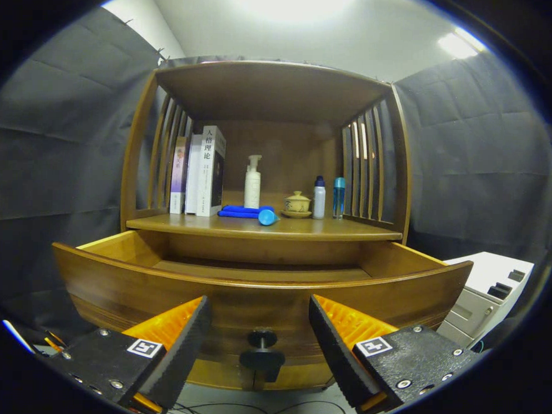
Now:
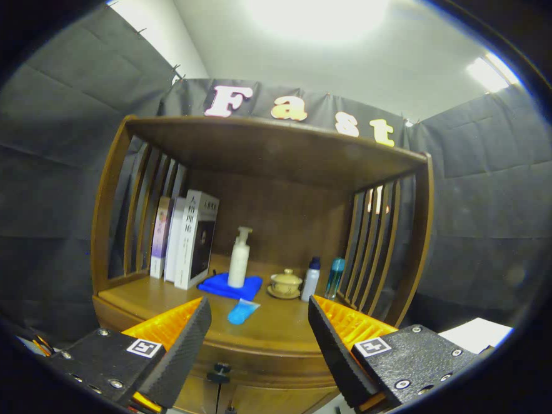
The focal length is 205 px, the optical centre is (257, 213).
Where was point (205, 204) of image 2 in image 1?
[219, 138]
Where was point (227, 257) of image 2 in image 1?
[239, 189]
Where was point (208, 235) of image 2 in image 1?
[221, 170]
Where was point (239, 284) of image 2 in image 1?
[255, 206]
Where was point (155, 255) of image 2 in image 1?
[175, 190]
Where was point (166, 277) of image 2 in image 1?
[187, 210]
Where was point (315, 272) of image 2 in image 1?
[321, 189]
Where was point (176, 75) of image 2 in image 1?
[161, 57]
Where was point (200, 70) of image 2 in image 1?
[181, 54]
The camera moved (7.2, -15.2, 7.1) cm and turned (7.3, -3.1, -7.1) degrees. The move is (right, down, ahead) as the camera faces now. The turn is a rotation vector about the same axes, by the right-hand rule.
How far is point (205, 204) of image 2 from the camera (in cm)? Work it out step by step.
Same point in image 1: (219, 138)
Lens distortion: too large to triangulate
Estimated depth ≈ 48.0 cm
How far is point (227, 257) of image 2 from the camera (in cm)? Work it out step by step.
Same point in image 1: (239, 189)
Lens distortion: too large to triangulate
Estimated depth ≈ 60.7 cm
